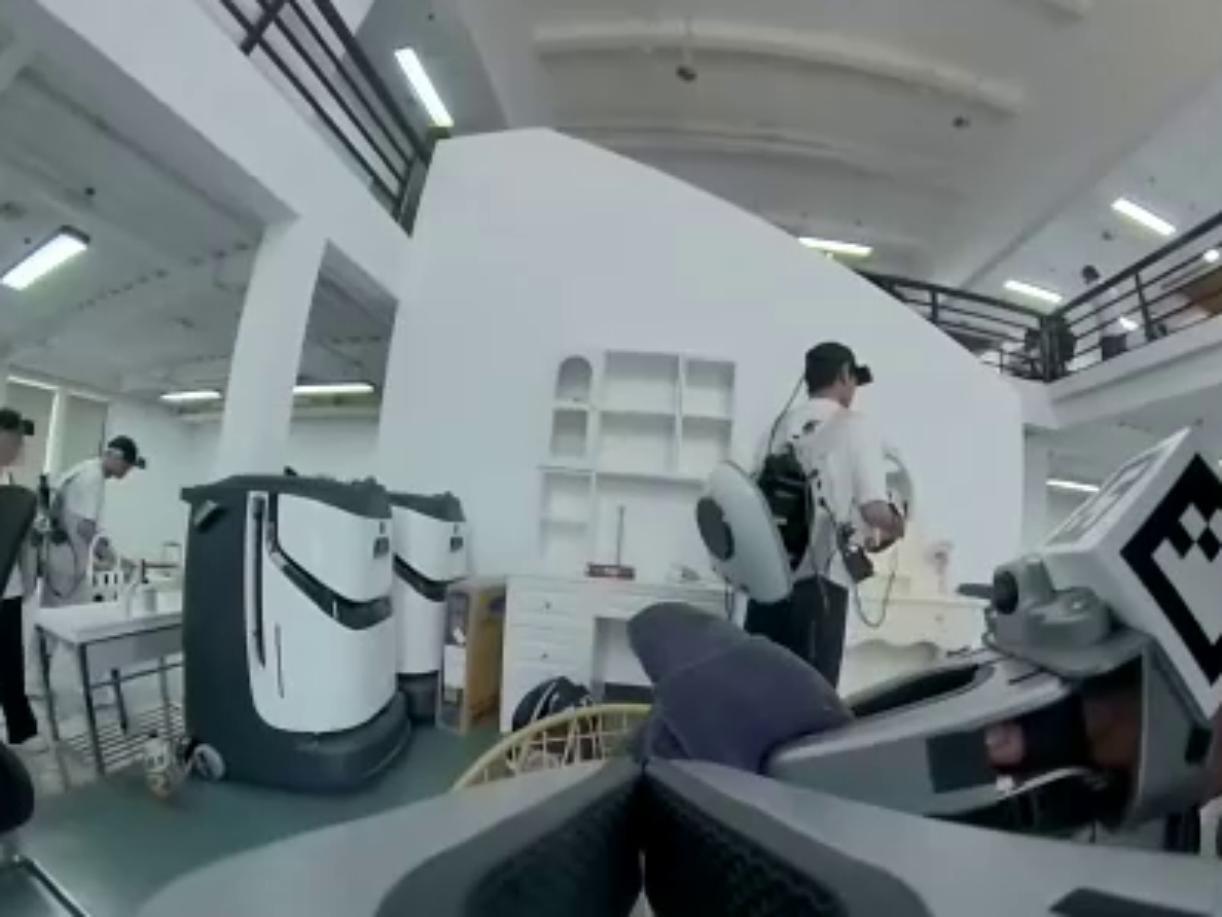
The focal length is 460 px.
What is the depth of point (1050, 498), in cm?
520.2
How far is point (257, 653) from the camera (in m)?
1.23
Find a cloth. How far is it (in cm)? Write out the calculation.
Position in the image: (729, 683)
Edges: (648, 677), (846, 707)
Size in pixels = √((846 − 648)² + (707 − 677)²) = 200 px
Actual size ≈ 8.0 cm
Distance from the camera = focal length × actual size / size in pixels = 460 × 8.0 / 200 = 18.4 cm
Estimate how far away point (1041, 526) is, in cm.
480.8
